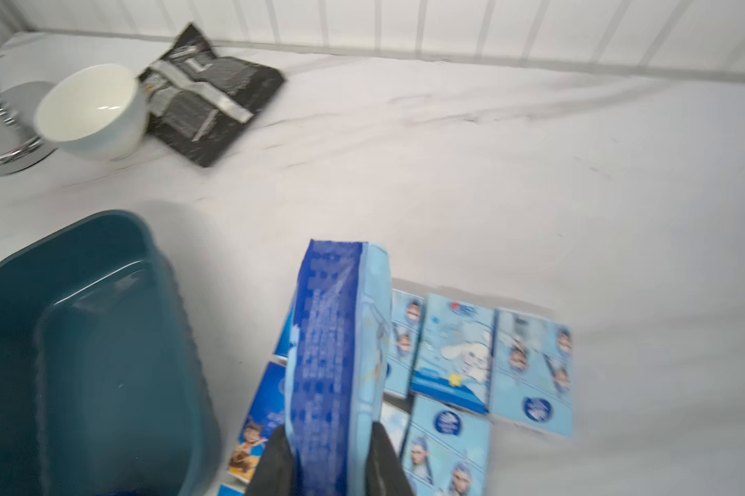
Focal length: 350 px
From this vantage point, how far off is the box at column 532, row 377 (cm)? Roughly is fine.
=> 24
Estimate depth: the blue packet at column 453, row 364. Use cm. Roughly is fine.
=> 25
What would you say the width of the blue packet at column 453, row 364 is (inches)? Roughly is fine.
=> 2
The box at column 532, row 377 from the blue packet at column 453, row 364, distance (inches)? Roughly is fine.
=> 2
